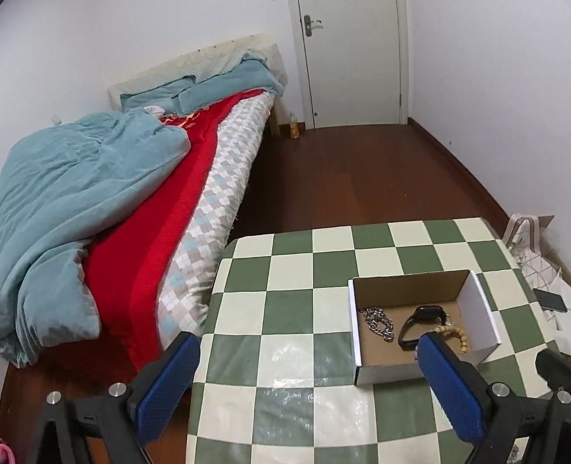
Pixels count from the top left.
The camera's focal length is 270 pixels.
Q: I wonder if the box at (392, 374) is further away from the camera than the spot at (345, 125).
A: no
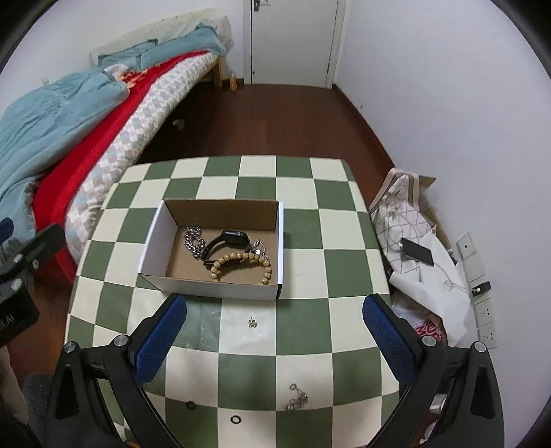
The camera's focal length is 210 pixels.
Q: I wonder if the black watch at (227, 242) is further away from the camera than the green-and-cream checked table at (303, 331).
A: yes
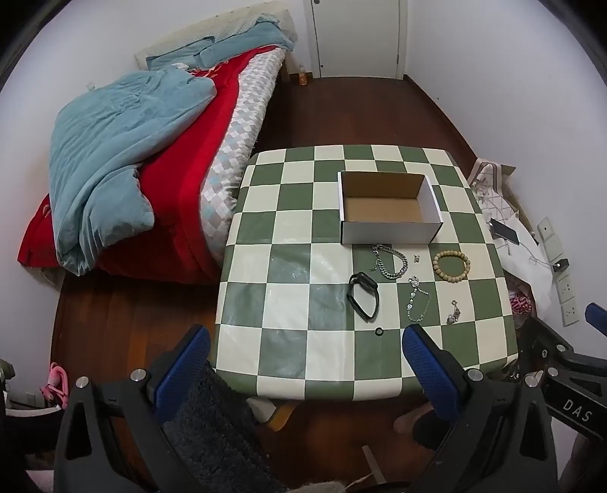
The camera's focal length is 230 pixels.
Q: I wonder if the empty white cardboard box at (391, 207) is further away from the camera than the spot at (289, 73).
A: no
